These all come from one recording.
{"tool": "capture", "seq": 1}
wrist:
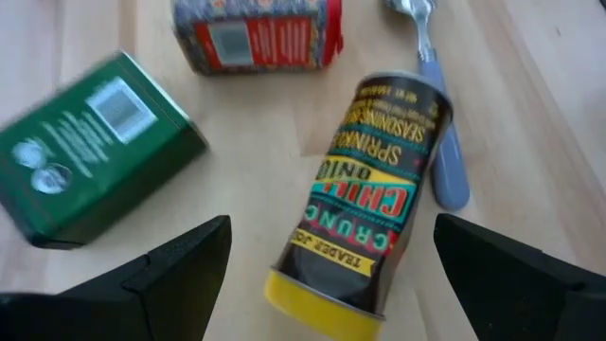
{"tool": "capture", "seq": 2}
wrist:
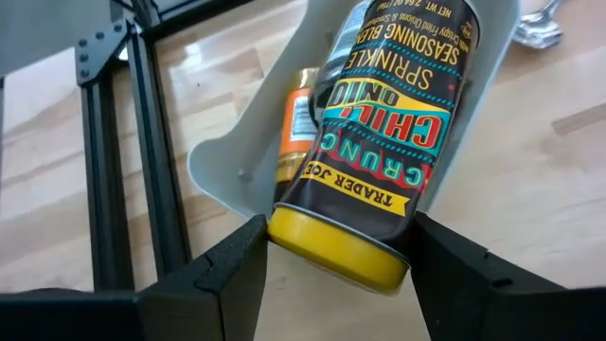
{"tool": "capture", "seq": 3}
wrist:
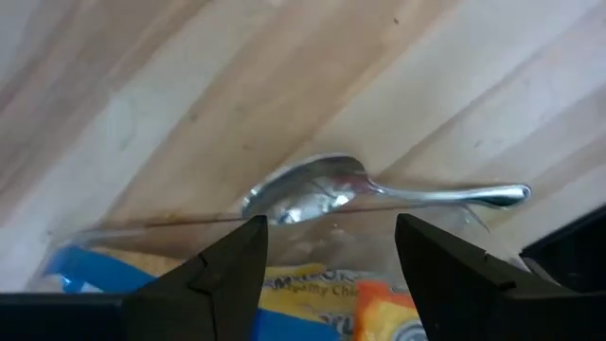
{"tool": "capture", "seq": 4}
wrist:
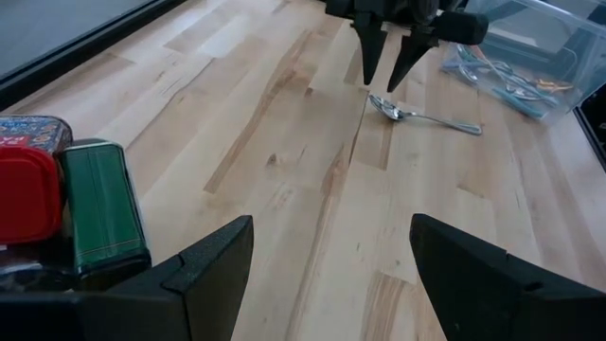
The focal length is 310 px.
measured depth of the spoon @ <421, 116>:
0.449 m
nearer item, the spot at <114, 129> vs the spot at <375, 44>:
the spot at <114, 129>
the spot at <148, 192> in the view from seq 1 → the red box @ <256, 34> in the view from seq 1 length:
0.100 m
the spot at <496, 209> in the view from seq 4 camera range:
0.350 m
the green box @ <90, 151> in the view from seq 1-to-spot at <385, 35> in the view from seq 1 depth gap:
0.062 m
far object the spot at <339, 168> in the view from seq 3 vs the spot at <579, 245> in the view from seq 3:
the spot at <579, 245> in the view from seq 3
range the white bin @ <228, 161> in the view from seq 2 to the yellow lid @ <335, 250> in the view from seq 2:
0.150 m
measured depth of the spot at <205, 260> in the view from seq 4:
0.071 m
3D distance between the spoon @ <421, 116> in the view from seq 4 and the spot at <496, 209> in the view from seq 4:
0.168 m
